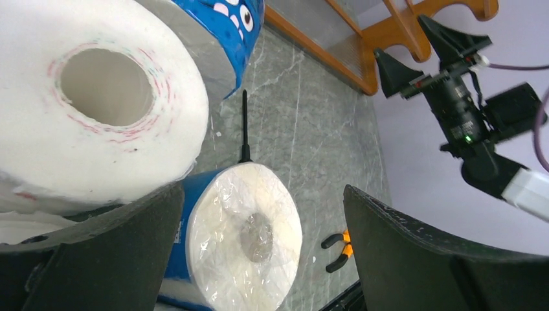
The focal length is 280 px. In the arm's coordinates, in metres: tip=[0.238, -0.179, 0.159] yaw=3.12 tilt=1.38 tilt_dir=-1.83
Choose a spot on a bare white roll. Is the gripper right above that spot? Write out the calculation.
Bare white roll: pixel (103, 97)
Spot straight below the gripper: (208, 201)
Offset right in the picture ≈ -0.073 m
Offset up in the picture ≈ 0.035 m
Picture right, in the arm's axes = (cos(yaw), sin(yaw)) = (cos(3.12), sin(3.12)) = (-1.000, 0.022)
Picture up, in the arm's axes = (-sin(yaw), cos(yaw)) = (-0.022, -1.000)
Move = offset right · picture right + offset up · picture up = -0.073 · (-1.000, 0.022) + 0.035 · (-0.022, -1.000) = (0.072, -0.037) m
New position = tip + move = (0.238, -0.179) + (0.072, -0.037) = (0.310, -0.216) m
Distance to move = √(0.072² + (-0.037)²) = 0.081 m
Lined up (within 0.02 m)? 0.081 ≥ 0.02, so no
